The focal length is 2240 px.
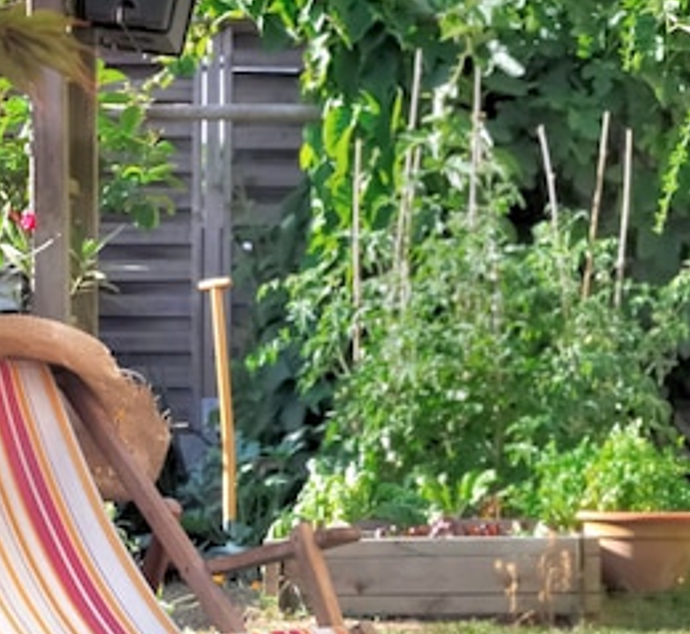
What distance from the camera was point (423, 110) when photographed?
779cm

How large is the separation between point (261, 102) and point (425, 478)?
1.89 meters

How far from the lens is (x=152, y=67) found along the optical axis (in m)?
8.08

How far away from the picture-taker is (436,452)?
278 inches

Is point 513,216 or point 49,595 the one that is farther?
point 513,216

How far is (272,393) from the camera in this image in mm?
7717

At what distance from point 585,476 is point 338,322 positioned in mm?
1068

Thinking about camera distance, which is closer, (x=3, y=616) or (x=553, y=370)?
(x=3, y=616)

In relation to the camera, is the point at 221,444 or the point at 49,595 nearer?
the point at 49,595

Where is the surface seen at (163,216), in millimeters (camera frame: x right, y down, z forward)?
(-654, -363, 8082)

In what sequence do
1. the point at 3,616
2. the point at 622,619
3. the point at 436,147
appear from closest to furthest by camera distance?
the point at 3,616
the point at 622,619
the point at 436,147

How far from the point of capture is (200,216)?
7996mm

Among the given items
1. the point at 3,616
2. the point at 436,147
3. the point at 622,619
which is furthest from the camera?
the point at 436,147

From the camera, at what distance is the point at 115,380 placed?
13.0 ft

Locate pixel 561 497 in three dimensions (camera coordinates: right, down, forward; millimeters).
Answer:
(639, 533, 6583)

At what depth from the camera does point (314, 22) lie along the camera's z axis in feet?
25.5

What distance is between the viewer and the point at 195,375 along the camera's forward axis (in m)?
7.91

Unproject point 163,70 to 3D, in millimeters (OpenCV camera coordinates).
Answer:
(-608, -826, 7525)

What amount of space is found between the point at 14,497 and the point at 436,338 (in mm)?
3302

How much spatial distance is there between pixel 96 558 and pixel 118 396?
37 cm

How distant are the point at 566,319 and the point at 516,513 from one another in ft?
2.24

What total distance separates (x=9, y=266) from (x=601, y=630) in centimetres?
191

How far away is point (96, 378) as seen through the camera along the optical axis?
395 centimetres
